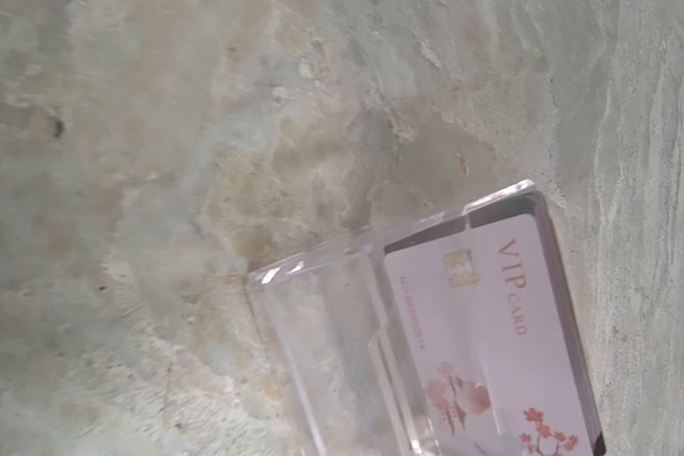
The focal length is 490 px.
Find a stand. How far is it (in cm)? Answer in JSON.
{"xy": [337, 383], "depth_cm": 19.3}
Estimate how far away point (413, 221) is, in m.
0.222
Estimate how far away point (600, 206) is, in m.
0.323
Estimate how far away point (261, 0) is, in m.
0.183
